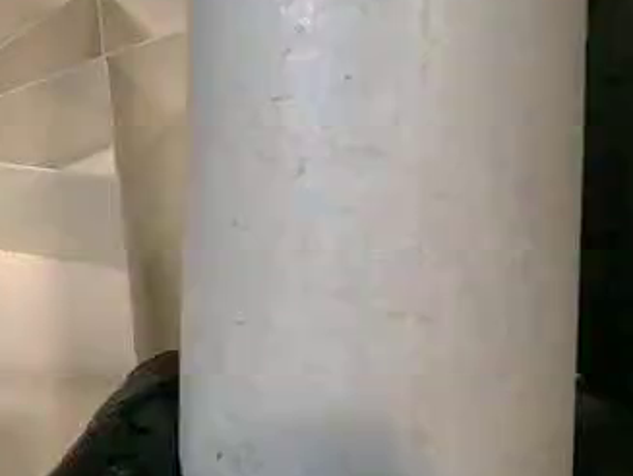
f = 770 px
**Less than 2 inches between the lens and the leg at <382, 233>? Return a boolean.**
false

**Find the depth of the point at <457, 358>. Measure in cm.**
roughly 6.7 centimetres

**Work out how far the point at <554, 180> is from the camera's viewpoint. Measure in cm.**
roughly 7.4 centimetres

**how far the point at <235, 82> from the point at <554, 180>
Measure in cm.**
roughly 3.2 centimetres

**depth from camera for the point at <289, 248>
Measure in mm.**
roughly 69 millimetres

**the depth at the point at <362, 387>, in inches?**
roughly 2.6 inches

